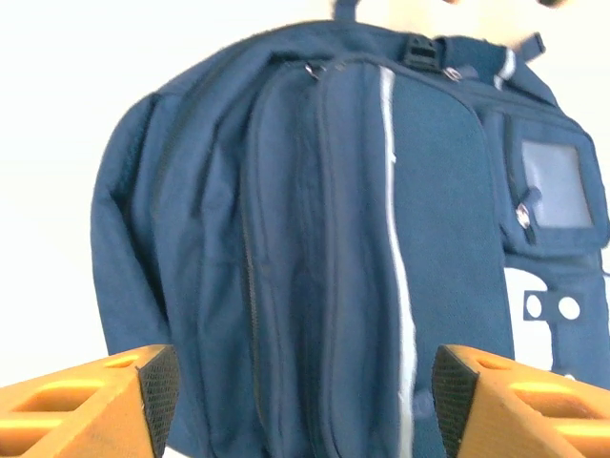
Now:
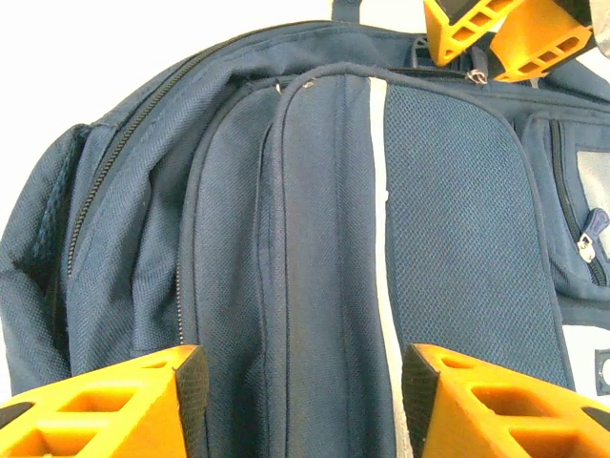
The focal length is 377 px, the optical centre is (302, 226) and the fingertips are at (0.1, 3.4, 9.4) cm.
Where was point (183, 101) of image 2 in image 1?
[236, 75]
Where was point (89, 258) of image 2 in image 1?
[173, 188]
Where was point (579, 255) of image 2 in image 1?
[518, 220]
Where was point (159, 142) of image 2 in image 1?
[220, 105]
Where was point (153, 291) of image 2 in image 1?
[218, 216]
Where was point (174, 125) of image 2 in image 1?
[231, 92]
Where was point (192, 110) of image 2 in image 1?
[243, 82]
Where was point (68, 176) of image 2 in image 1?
[145, 131]
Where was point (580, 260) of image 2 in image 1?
[518, 224]
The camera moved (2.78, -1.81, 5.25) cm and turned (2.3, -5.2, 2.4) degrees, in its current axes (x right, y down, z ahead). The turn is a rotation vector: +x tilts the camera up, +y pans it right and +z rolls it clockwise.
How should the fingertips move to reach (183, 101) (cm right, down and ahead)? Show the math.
In image 1: (236, 75)
Lens distortion: small
Corrected for the turn = (236, 75) rotated by (-2.3, 5.2, -2.4) degrees = (266, 96)
Disparity in x = 266 - 183 = 83 px
Pixels from centre = 266 - 302 = -36 px
Depth = (focal length × move right - pixels from centre × move ahead) / disparity = (377 × 2.78 - (-36) × 5.25) / 83 = (1048.06 - (-189)) / 83 = 1237.06 / 83 = 14.9 cm
Right of the camera = (x - centre x) × depth / focal length = (183 - 302) × 14.9 / 377 = -4.7 cm
Down from the camera = (y - centre y) × depth / focal length = (101 - 226) × 14.9 / 377 = -4.9 cm
Offset = (right, down, depth) - fingertips = (-4.7, -4.9, 14.9) - (0.1, 3.4, 9.4) = (-4.8, -8.3, 5.5) cm
Is that point where the fingertips would close? no
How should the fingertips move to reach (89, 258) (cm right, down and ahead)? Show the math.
In image 1: (173, 188)
Lens distortion: small
Corrected for the turn = (173, 188) rotated by (-2.3, 5.2, -2.4) degrees = (209, 209)
Disparity in x = 209 - 89 = 120 px
Pixels from centre = 209 - 302 = -93 px
Depth = (focal length × move right - pixels from centre × move ahead) / disparity = (377 × 2.78 - (-93) × 5.25) / 120 = (1048.06 - (-488.25)) / 120 = 1536.31 / 120 = 12.8 cm
Right of the camera = (x - centre x) × depth / focal length = (89 - 302) × 12.8 / 377 = -7.2 cm
Down from the camera = (y - centre y) × depth / focal length = (258 - 226) × 12.8 / 377 = 1.1 cm
Offset = (right, down, depth) - fingertips = (-7.2, 1.1, 12.8) - (0.1, 3.4, 9.4) = (-7.3, -2.3, 3.4) cm
Is that point where the fingertips would close? no
